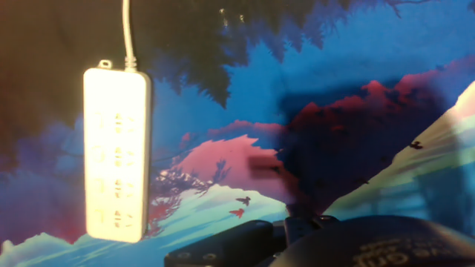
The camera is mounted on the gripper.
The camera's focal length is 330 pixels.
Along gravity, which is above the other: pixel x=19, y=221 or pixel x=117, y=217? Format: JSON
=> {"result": "pixel x=117, y=217"}
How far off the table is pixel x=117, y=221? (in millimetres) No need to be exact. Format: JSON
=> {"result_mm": 29}
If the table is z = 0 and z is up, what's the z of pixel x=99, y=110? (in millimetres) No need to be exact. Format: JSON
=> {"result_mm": 29}
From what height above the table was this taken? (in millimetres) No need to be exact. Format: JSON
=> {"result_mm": 410}
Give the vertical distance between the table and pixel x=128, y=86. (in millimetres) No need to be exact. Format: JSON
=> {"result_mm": 29}
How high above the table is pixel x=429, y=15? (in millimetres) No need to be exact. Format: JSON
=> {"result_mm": 0}
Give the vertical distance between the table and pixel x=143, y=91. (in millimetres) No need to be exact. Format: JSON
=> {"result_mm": 28}
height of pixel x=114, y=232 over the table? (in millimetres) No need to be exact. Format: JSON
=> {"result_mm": 29}
